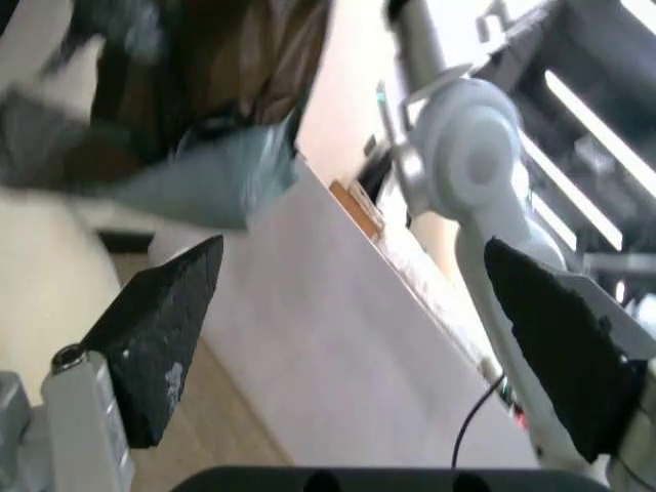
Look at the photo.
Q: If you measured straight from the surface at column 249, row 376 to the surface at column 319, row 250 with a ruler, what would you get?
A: That's roughly 275 mm.
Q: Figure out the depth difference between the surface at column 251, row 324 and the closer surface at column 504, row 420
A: That's about 144 mm.
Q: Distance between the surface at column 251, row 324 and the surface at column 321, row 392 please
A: Around 199 mm, point to point.
